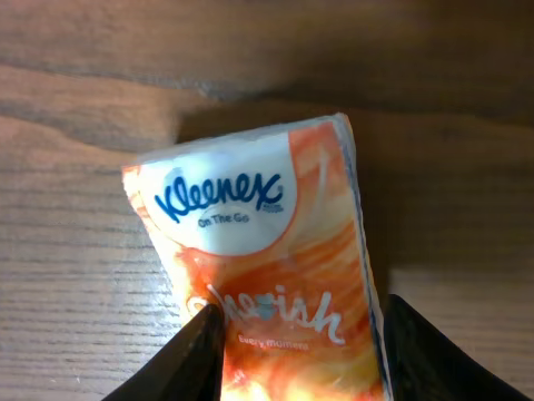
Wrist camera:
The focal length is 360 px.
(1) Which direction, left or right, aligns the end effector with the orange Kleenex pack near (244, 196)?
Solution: left
